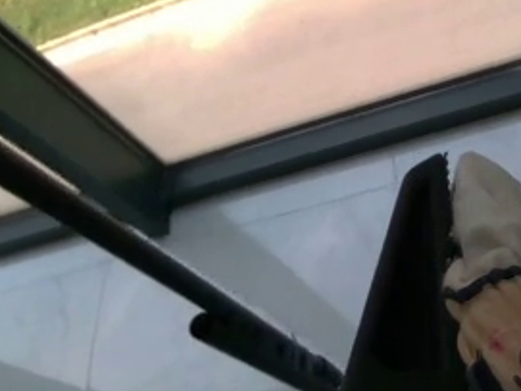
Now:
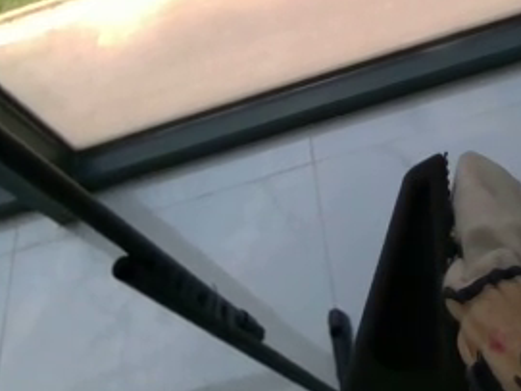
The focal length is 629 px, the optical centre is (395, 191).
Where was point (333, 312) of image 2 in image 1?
hidden
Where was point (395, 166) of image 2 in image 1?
hidden
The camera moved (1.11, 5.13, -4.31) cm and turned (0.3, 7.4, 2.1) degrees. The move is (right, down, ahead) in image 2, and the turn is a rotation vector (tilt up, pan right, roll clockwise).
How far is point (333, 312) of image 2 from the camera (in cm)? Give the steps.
In image 1: hidden, so can't triangulate
Depth by eye ≈ 116.7 cm
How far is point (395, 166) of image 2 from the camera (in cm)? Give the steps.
In image 1: hidden, so can't triangulate
Depth by eye ≈ 131.0 cm
